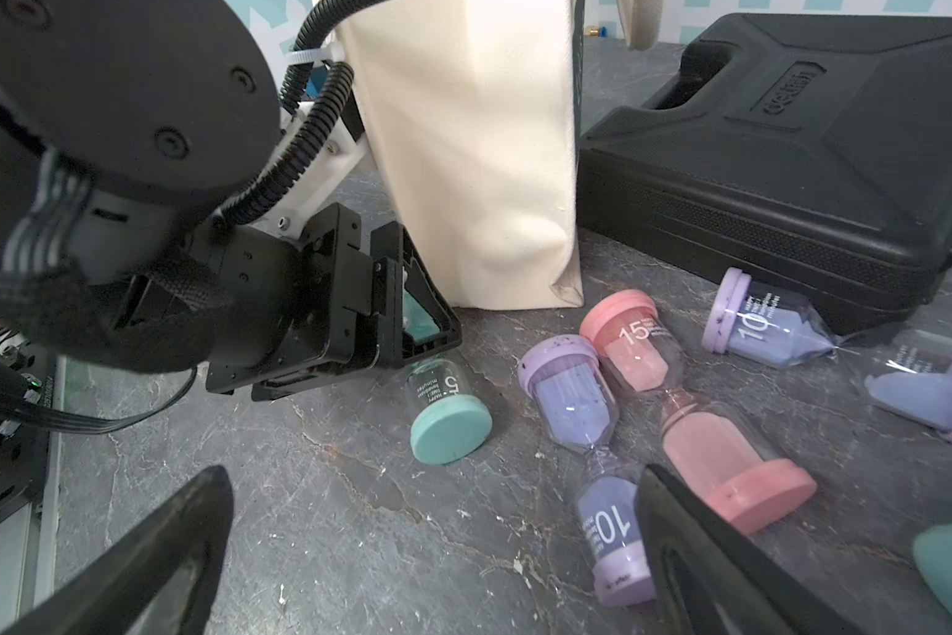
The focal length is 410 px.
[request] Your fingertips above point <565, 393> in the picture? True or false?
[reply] False.
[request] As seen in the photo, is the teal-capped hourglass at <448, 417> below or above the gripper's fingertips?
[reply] In the photo, the teal-capped hourglass at <448, 417> is above the gripper's fingertips.
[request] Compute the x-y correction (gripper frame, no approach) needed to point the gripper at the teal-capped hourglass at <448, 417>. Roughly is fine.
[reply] It's 1 cm right and 7 cm down.
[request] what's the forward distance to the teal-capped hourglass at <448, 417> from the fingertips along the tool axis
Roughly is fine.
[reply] Looks like 9 cm.
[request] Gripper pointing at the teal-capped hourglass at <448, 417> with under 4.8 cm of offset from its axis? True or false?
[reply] False.
